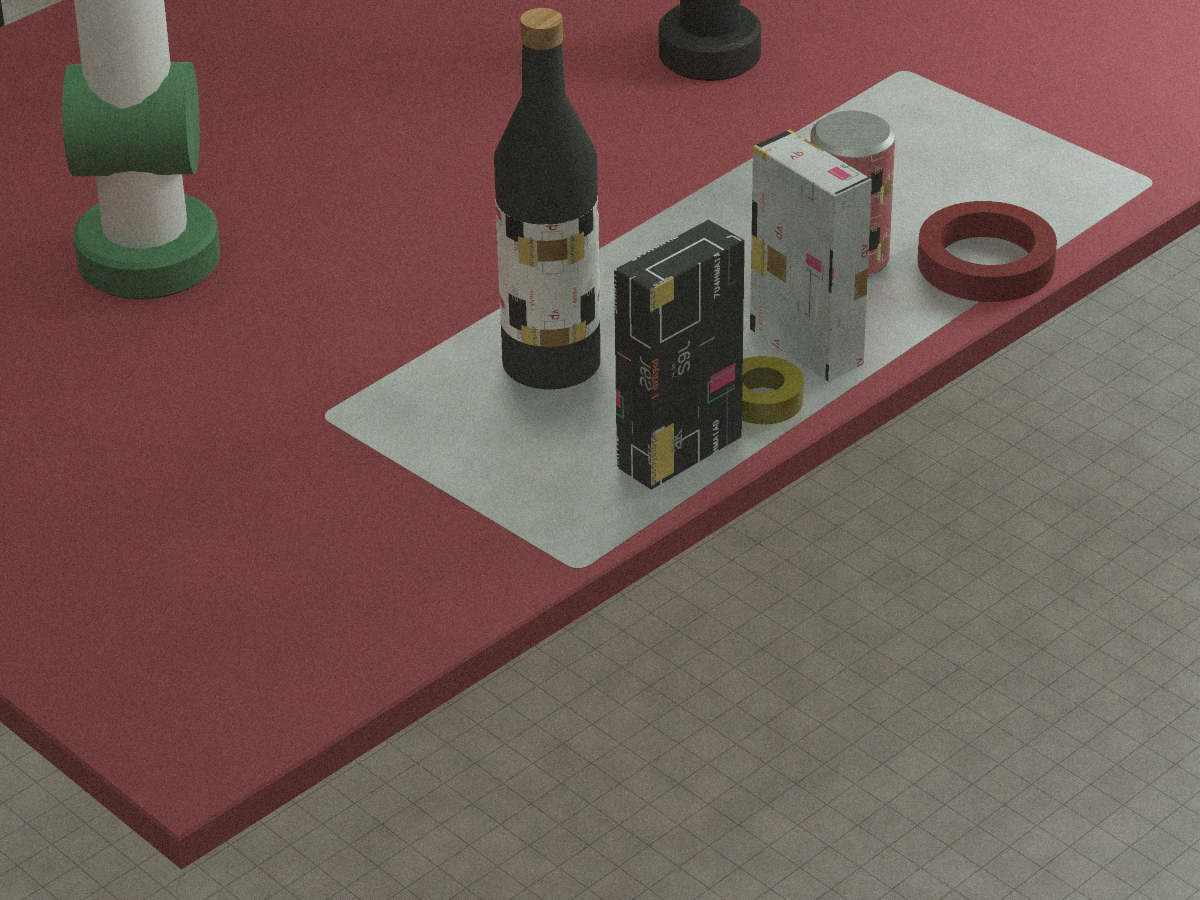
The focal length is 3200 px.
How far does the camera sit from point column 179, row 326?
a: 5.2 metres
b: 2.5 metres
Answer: b: 2.5 metres
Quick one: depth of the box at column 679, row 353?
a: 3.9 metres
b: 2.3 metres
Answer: b: 2.3 metres
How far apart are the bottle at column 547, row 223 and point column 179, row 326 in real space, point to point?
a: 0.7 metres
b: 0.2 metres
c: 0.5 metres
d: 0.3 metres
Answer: d: 0.3 metres
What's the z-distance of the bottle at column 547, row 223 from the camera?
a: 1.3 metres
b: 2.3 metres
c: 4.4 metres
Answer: b: 2.3 metres
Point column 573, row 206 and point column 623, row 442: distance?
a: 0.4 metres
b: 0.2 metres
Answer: b: 0.2 metres
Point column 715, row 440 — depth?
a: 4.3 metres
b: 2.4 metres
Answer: b: 2.4 metres
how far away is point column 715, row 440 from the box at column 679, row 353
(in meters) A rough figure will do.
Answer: 0.1 metres
